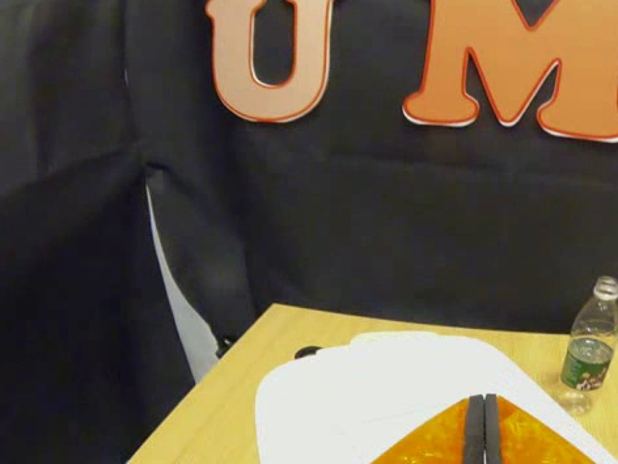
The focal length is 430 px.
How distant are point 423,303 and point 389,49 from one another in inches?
20.35

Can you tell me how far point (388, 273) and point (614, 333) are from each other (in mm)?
443

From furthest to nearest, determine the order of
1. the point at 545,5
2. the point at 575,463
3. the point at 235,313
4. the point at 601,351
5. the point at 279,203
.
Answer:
the point at 235,313, the point at 279,203, the point at 545,5, the point at 601,351, the point at 575,463

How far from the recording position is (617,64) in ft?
1.446

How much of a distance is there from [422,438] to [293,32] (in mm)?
725

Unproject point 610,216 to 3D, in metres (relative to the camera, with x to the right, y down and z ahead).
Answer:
(0.470, -0.029, 0.533)

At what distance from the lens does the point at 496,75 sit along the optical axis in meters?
0.534

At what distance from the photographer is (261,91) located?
74.6 cm

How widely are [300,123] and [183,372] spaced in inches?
33.48

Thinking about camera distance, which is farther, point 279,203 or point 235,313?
point 235,313

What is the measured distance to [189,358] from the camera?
1.152 m

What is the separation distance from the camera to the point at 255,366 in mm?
657

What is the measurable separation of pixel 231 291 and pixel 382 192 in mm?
551

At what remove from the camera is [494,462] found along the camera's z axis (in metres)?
0.092

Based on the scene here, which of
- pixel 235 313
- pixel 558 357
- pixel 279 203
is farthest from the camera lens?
pixel 235 313

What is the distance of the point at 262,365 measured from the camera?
660 mm

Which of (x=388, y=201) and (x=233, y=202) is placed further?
(x=233, y=202)

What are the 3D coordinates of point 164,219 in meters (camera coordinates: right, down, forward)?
(-0.362, -0.032, 0.986)

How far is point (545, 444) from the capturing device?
9.5 centimetres

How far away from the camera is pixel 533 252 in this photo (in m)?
0.617

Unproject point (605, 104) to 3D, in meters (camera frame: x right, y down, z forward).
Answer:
(0.417, -0.224, 0.473)

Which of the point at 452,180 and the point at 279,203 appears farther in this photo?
the point at 279,203

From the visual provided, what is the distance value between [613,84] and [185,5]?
0.870 meters
